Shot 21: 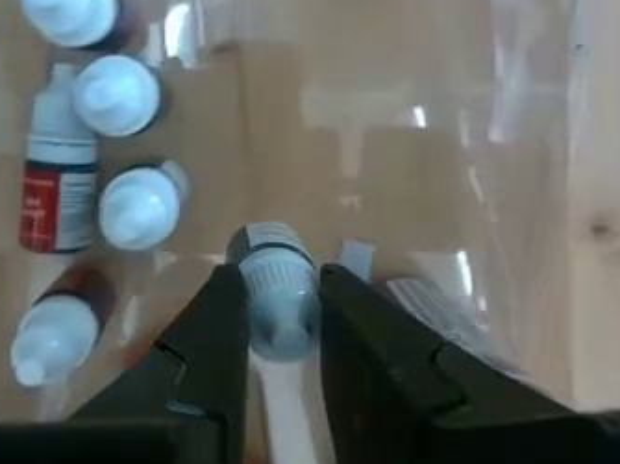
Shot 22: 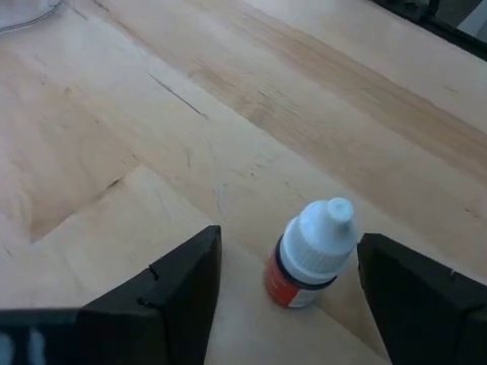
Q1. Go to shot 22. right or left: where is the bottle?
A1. right

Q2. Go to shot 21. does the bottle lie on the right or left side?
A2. left

